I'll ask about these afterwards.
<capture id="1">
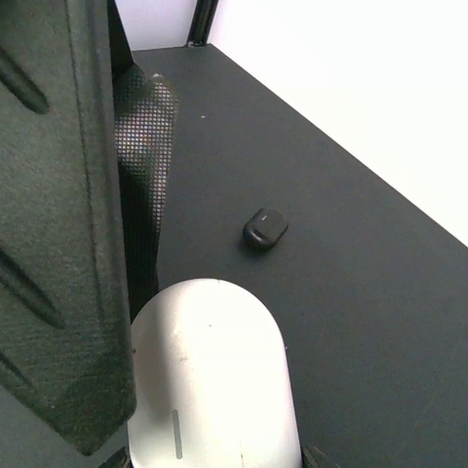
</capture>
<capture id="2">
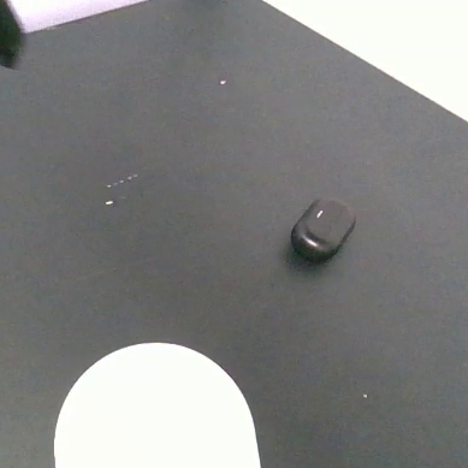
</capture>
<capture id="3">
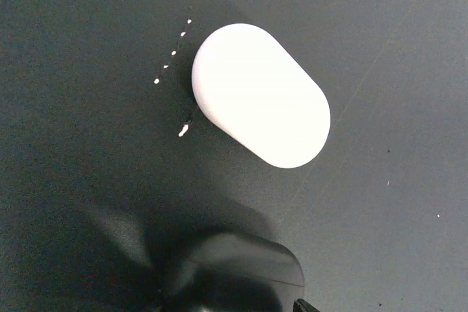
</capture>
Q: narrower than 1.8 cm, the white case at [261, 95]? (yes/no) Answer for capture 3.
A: no
